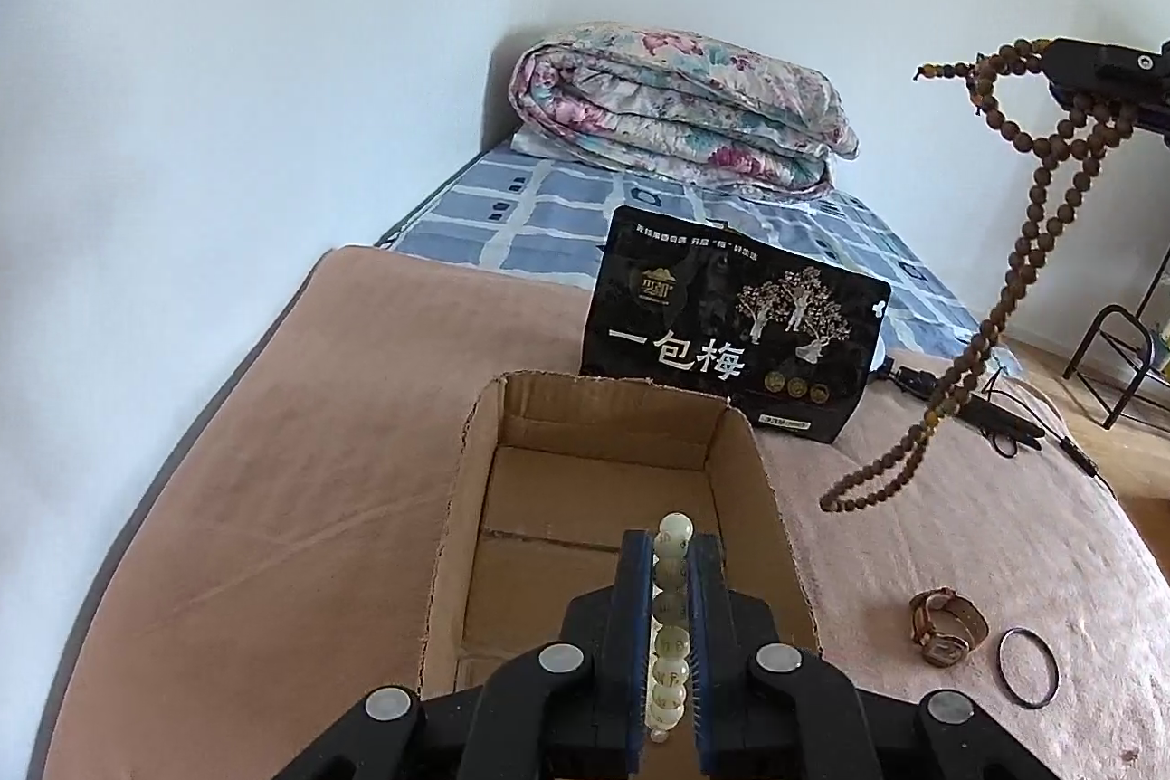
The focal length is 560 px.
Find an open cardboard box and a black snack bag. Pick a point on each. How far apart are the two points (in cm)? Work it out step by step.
Open cardboard box: pixel (473, 506), depth ≈ 30.8 cm
Black snack bag: pixel (729, 341), depth ≈ 44.7 cm
Gap in the image plane ≈ 19.7 cm
Depth gap = 44.7 − 30.8 = 13.9 cm
Total distance = √(gap in the image plane² + depth gap²) = √(19.7² + 13.9²) = 24.1 cm
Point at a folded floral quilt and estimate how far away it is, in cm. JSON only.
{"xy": [680, 107], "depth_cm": 102.7}
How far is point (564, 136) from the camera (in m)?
1.023
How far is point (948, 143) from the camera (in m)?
1.510
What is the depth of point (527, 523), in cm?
33.3
